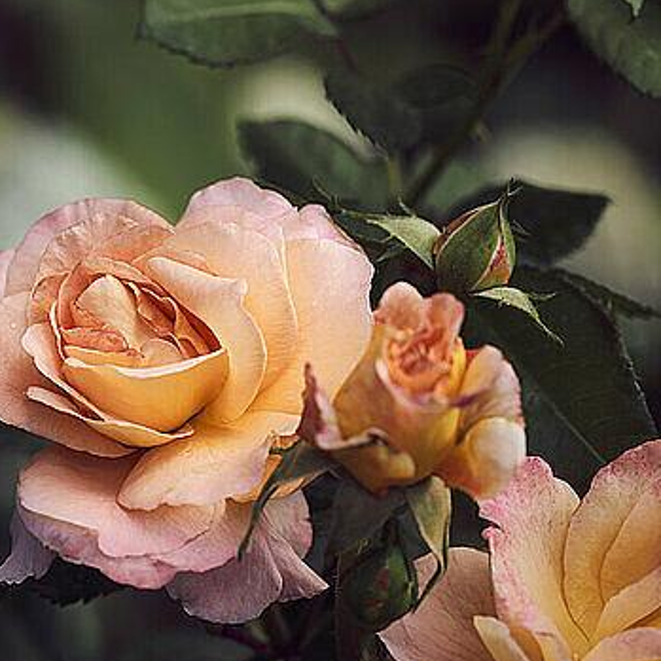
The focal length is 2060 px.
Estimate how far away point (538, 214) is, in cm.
54.7
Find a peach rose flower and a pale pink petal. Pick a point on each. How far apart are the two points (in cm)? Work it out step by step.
Peach rose flower: at (161, 383), depth ≈ 41.5 cm
Pale pink petal: at (114, 529), depth ≈ 40.3 cm
Offset across the image ≈ 2.9 cm
Depth offset = 41.5 − 40.3 = 1.2 cm
Total distance = √(offset across the image² + depth offset²) = √(2.9² + 1.2²) = 3.1 cm
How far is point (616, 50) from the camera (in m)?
0.521
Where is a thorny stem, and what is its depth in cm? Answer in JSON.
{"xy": [497, 59], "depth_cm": 56.4}
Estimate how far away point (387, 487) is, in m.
0.385
